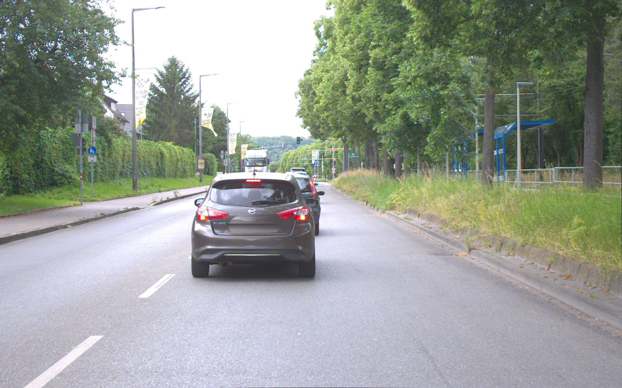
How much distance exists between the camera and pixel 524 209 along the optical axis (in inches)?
789

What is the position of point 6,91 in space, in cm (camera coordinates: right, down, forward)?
(-1008, -325, 3700)

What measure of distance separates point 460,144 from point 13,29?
15.6 meters

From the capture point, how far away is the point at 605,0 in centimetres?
2211

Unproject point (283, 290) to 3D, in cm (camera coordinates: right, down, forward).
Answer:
(-33, 132, 1461)

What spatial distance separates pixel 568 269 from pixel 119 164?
5267cm

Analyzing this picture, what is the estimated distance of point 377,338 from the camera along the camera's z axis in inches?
407

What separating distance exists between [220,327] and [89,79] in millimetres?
29445

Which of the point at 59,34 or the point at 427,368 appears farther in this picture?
the point at 59,34

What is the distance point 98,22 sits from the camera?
40866mm

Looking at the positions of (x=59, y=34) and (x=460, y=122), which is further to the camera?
(x=460, y=122)

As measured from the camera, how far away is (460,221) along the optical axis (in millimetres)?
25142

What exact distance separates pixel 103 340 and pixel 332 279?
6.05 m

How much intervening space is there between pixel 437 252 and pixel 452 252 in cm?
33

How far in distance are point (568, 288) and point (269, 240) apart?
396 cm

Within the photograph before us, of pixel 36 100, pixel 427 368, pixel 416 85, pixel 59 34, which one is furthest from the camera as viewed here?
pixel 416 85

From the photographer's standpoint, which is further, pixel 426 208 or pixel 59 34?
pixel 59 34

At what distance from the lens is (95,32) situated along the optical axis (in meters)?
40.4

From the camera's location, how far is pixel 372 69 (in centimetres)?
5627

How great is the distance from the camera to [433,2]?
80.8 ft

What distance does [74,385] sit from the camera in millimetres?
8118

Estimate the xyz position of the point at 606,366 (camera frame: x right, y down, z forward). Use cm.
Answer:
(241, 142, 897)

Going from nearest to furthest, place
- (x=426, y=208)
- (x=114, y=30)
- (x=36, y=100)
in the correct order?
(x=426, y=208), (x=36, y=100), (x=114, y=30)
